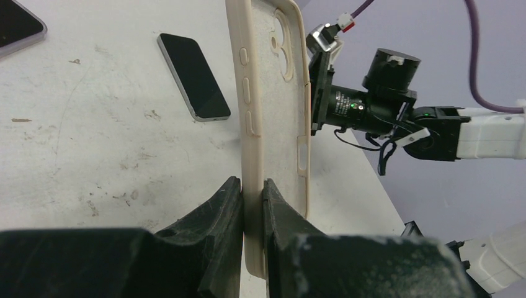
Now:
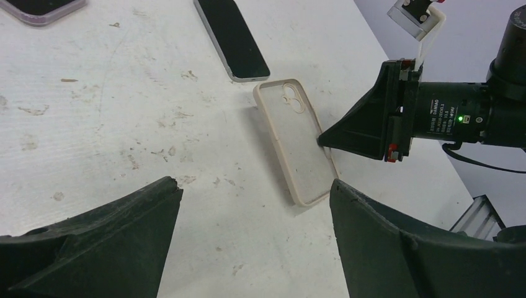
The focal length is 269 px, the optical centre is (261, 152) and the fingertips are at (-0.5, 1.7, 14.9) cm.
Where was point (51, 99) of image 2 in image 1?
[0, 142]
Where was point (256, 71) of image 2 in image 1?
[217, 111]
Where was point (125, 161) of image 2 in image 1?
[84, 207]
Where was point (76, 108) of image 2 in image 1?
[28, 151]
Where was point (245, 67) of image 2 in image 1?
[208, 107]
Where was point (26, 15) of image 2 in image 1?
out of view
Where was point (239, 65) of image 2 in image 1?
[202, 105]
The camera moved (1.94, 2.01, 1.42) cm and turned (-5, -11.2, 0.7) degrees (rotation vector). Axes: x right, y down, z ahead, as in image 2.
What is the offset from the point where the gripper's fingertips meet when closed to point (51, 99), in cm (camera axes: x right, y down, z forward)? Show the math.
Match in image 1: (0, 142)
Lens distortion: small
Without the rotation = (0, 142) rotated by (5, 11.2, -0.7) degrees = (85, 124)
Parallax in x = 85 - 51 = 34 px
Pixels from centre = 85 - 261 = -176 px
Depth = (focal length · move right - pixels from centre · move ahead) / parallax = (269 · 1.94 - (-176) · 1.42) / 34 = (521.86 - (-249.92)) / 34 = 771.78 / 34 = 22.7 cm
Right of the camera ≈ -18.0 cm
Down from the camera ≈ -4.5 cm
Offset = (right, down, depth) - fingertips = (-18.0, -4.5, 22.7) - (-0.5, 1.7, 14.9) = (-17.5, -6.2, 7.8) cm
If I closed now, would that point be between the fingertips? no
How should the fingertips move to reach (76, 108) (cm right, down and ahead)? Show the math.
Match in image 1: (28, 151)
Lens distortion: small
Without the rotation = (28, 151) rotated by (5, 11.2, -0.7) degrees = (107, 131)
Parallax in x = 107 - 76 = 31 px
Pixels from centre = 107 - 261 = -154 px
Depth = (focal length · move right - pixels from centre · move ahead) / parallax = (269 · 1.94 - (-154) · 1.42) / 31 = (521.86 - (-218.68)) / 31 = 740.54 / 31 = 23.9 cm
Right of the camera ≈ -16.7 cm
Down from the camera ≈ -3.9 cm
Offset = (right, down, depth) - fingertips = (-16.7, -3.9, 23.9) - (-0.5, 1.7, 14.9) = (-16.2, -5.6, 9.0) cm
If I closed now, would that point be between the fingertips? no
